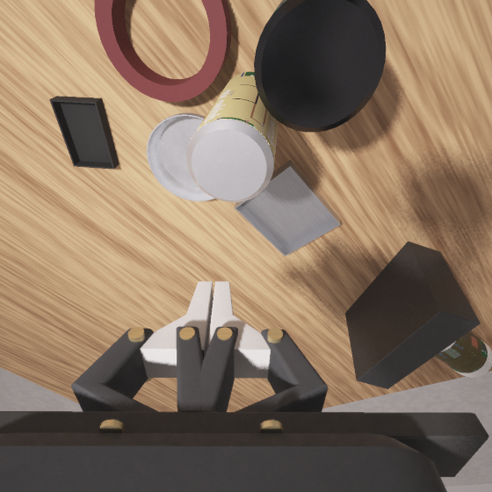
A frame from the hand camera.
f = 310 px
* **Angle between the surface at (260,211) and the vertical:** 90 deg
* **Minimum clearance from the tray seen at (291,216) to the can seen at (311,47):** 2.7 inches
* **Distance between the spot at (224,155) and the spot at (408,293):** 10.4 inches
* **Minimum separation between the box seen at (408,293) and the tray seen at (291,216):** 3.5 inches
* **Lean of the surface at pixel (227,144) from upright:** 90 deg
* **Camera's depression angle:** 50 deg
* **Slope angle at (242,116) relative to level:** 90 deg
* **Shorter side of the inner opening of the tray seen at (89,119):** 1.7 inches
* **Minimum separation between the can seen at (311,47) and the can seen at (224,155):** 0.3 inches
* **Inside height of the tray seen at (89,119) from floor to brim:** 0.4 inches
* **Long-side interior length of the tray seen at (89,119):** 2.5 inches
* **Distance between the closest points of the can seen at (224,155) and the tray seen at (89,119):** 4.6 inches
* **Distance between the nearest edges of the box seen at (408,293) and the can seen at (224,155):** 8.3 inches
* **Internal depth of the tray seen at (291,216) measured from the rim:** 0.5 inches
